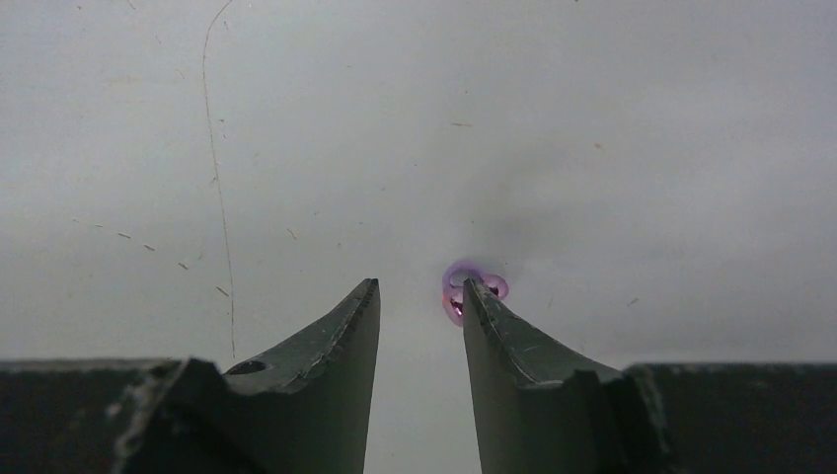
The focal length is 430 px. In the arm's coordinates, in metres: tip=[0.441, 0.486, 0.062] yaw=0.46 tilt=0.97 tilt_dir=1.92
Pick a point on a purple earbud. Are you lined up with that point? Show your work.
Purple earbud: pixel (463, 267)
Going straight down, the gripper lands at: (407, 283)
Error right in the picture ≈ 0.025 m
Error up in the picture ≈ 0.008 m
Picture right, in the arm's axes = (cos(yaw), sin(yaw)) = (cos(0.46), sin(0.46)) = (0.896, 0.444)
Picture up, in the arm's axes = (-sin(yaw), cos(yaw)) = (-0.444, 0.896)
Move = error right · picture right + error up · picture up = 0.025 · (0.896, 0.444) + 0.008 · (-0.444, 0.896) = (0.019, 0.018) m
Goal = tip + move = (0.441, 0.486) + (0.019, 0.018) = (0.460, 0.504) m
Distance to move = √(0.019² + 0.018²) = 0.026 m
Lined up (within 0.02 m)? 0.026 ≥ 0.02, so no
